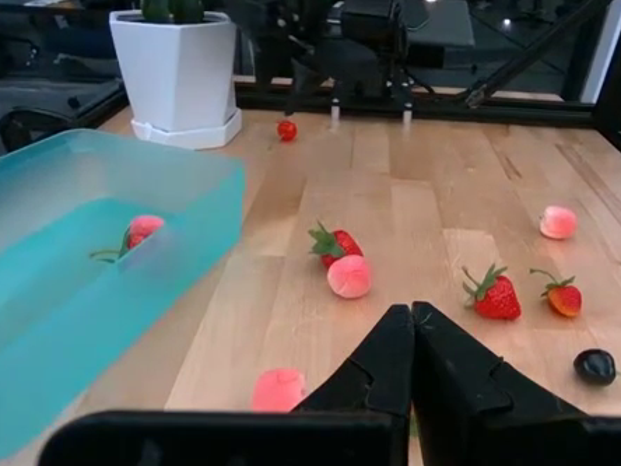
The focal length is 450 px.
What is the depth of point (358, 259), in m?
0.346
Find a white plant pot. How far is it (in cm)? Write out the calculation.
Location: (176, 73)
Endpoints: (125, 82), (231, 75)
Size in pixels = √((231 − 125)² + (82 − 75)²) = 106 px
Physical size ≈ 11.7 cm
Distance from the camera = focal length × physical size / size in pixels = 450 × 11.7 / 106 = 49.7 cm
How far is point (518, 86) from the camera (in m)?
0.798
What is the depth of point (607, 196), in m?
0.520
